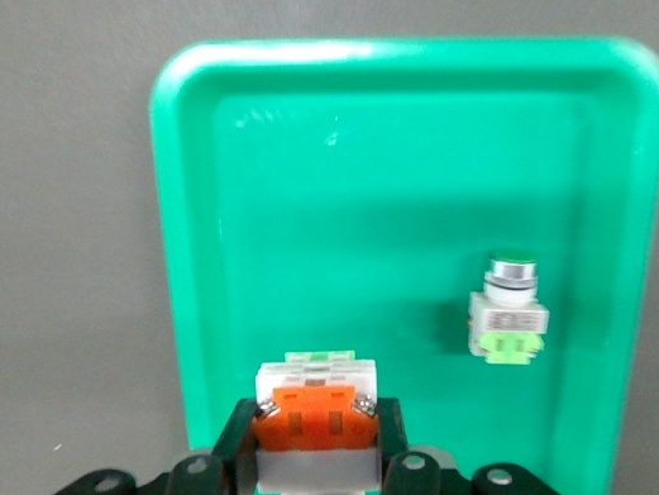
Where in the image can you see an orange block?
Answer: 318,419
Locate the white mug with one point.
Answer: no white mug visible
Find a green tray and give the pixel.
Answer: 320,143
